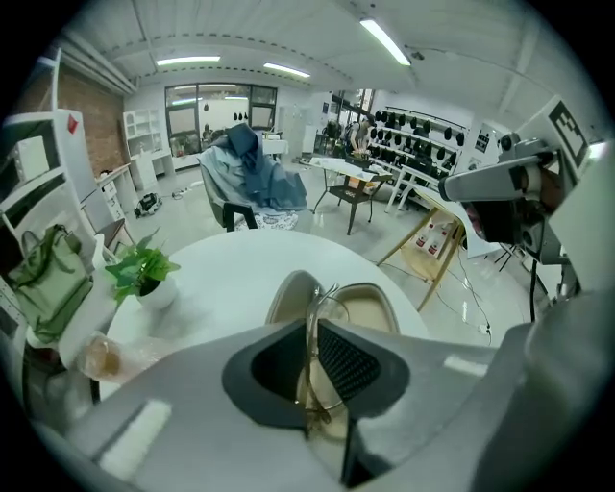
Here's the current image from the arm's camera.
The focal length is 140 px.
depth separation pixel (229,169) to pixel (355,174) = 19.7 inches
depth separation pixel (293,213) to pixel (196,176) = 70.0 inches
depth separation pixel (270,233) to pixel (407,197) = 89.3 inches
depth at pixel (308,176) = 118.9 inches
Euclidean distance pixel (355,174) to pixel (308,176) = 86.6 inches
